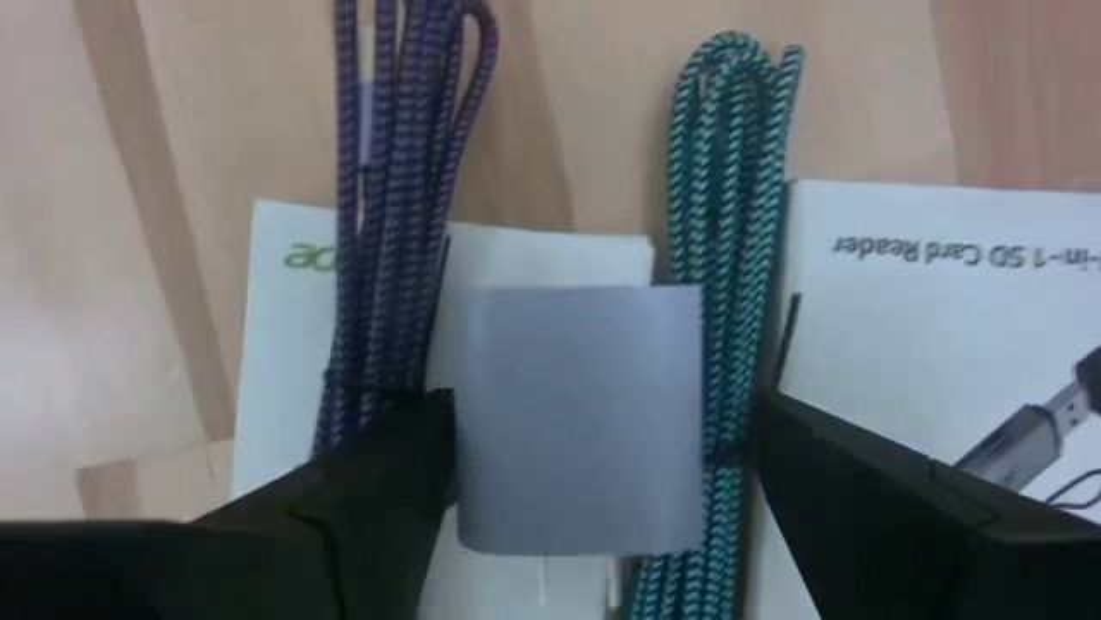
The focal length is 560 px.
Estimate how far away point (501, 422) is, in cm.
9.5
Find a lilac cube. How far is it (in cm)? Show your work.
Pixel: (578, 415)
Opposite edges: (578, 287), (580, 554)
Apparent size = √((580 - 578)² + (554 - 287)²) = 267 px
Actual size ≈ 4.5 cm
Distance from the camera = focal length × actual size / apparent size = 560 × 4.5 / 267 = 9.4 cm
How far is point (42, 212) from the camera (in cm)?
13.4
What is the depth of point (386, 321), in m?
0.108
